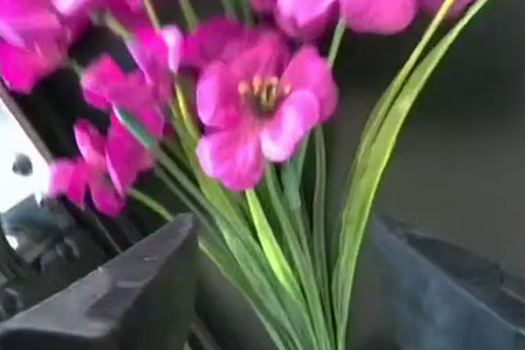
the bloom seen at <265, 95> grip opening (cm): 4
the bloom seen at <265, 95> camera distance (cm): 10
